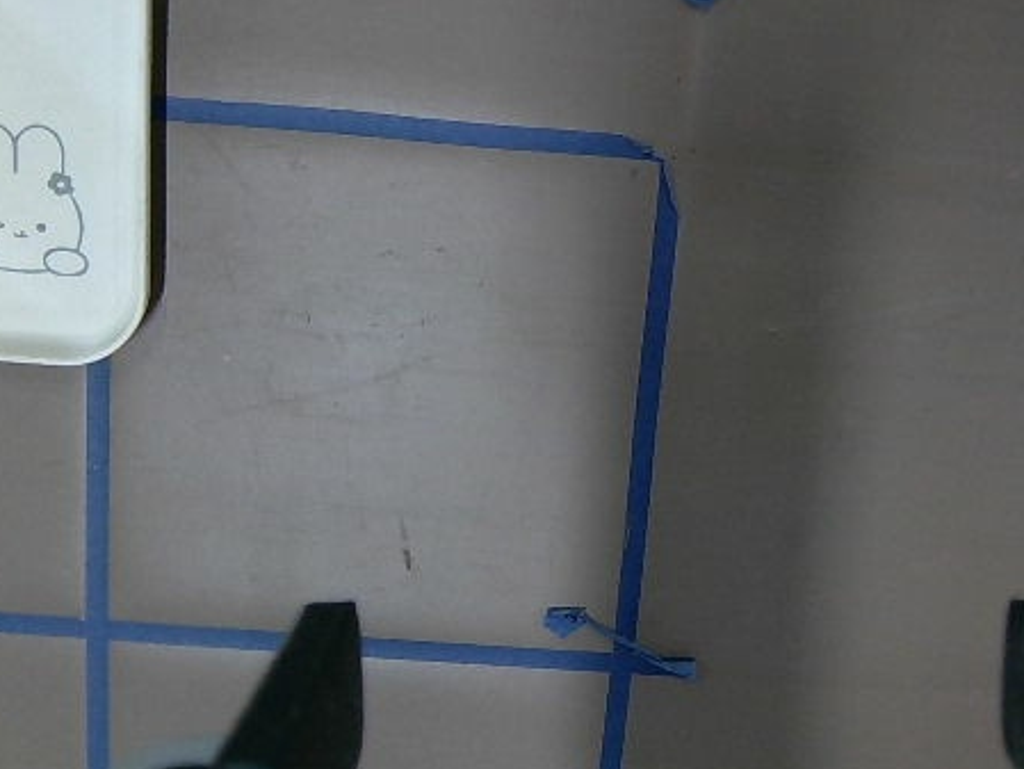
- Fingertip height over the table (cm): 30.2
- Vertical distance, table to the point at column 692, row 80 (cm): 0.0
